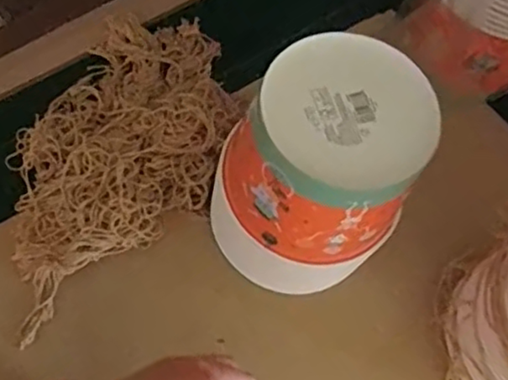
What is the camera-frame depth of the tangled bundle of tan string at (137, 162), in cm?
66.6
